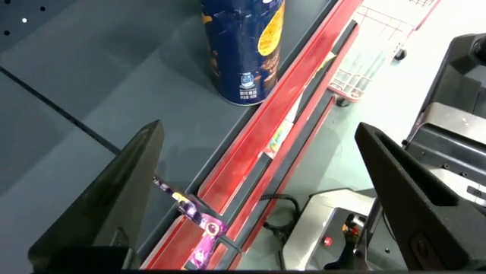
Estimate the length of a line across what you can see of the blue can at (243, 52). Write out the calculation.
Real size: about 6.0 cm
Edge pixels: (211, 52), (279, 52)
Apparent size = 279 - 211 = 68 px
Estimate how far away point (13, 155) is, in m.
0.241
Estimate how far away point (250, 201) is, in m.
0.649
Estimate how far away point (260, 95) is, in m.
0.251
